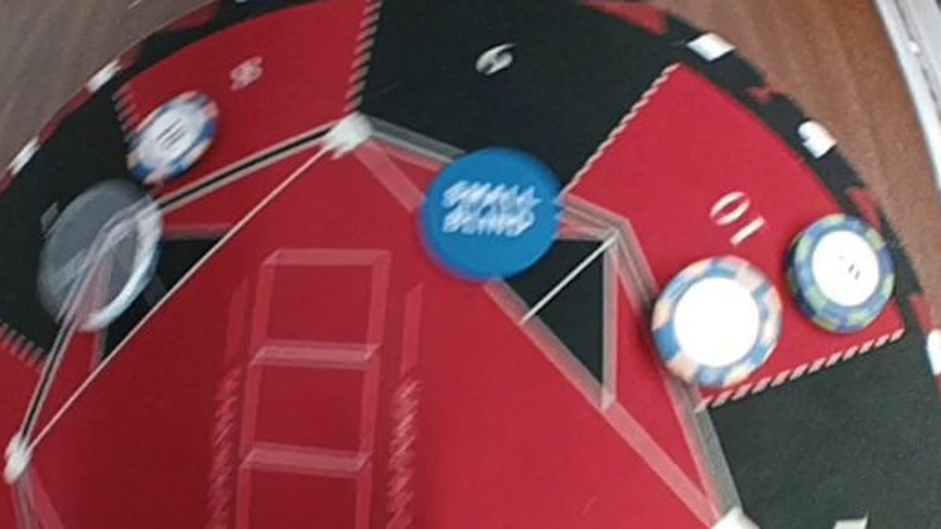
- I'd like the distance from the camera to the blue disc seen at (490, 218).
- Close to 0.212 meters.
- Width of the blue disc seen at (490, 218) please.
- I'd say 0.049 meters.
